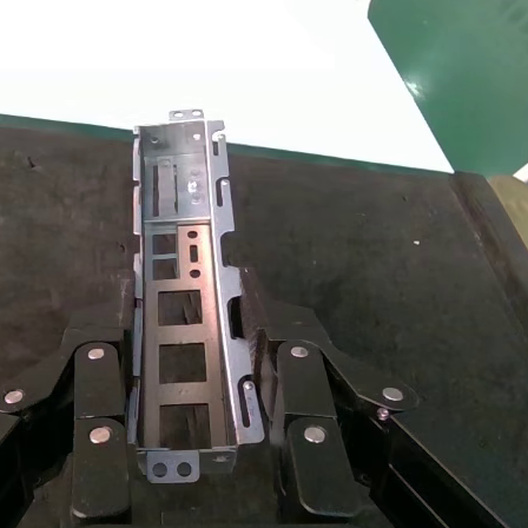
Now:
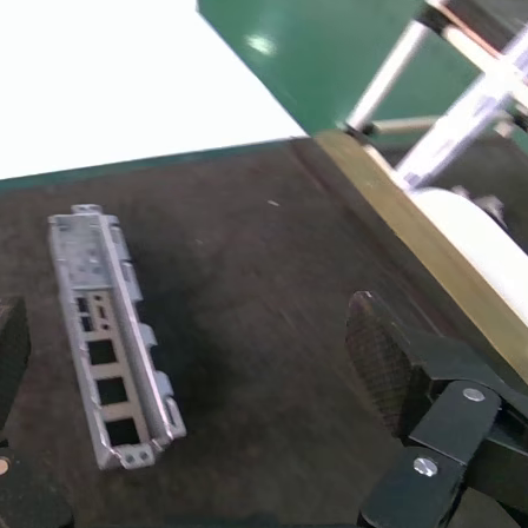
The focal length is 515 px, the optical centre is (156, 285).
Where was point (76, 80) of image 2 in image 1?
[220, 48]
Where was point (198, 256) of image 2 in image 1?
[308, 279]
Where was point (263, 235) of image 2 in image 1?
[395, 277]
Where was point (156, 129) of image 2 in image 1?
[294, 124]
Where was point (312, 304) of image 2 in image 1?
[438, 383]
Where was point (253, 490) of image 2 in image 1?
out of view
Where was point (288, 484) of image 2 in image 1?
out of view
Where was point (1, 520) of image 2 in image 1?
on the gripper
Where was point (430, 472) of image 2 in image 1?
on the gripper
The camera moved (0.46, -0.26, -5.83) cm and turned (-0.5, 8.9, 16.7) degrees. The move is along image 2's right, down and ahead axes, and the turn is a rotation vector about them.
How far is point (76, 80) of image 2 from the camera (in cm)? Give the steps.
Same point in image 1: (220, 48)
Lens distortion: small
With the camera's turn undone = (220, 48) rotated by (0.5, -8.9, -16.7) degrees = (69, 45)
Parallax in y = 45 - 80 = -35 px
Pixels from centre = 45 - 285 = -240 px
Depth = (focal length * move down - pixels from centre * move ahead) / parallax = (515 * (-0.26) - (-240) * (-5.83)) / (-35) = (-133.9 - 1399.2) / (-35) = -1533.1 / (-35) = 43.8 cm
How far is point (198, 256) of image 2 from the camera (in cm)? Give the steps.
Same point in image 1: (308, 279)
Lens distortion: small
With the camera's turn undone = (308, 279) rotated by (0.5, -8.9, -16.7) degrees = (217, 244)
Parallax in x = 217 - 198 = 19 px
Pixels from centre = 217 - 156 = 61 px
Depth = (focal length * move right - pixels from centre * move ahead) / parallax = (515 * 0.46 - 61 * (-5.83)) / 19 = (236.9 - (-355.63)) / 19 = 592.53 / 19 = 31.2 cm
